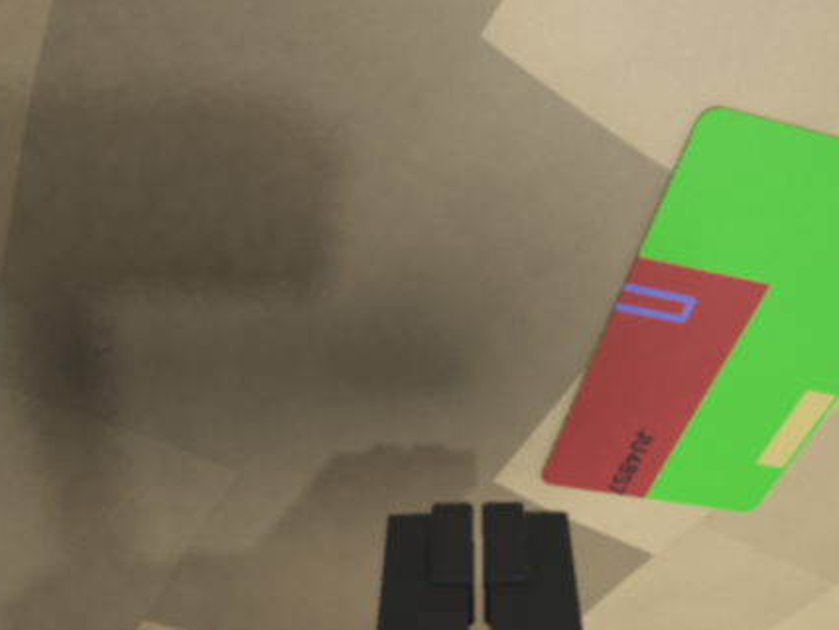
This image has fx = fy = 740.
- gap fingertips the card: 6.5 cm
- fingertips → the surface at (836, 520): 10.4 cm
- L/R of the surface at (304, 203) w.r.t. gripper: left
- the surface at (304, 203) approach depth from the fingertips: 3.3 cm
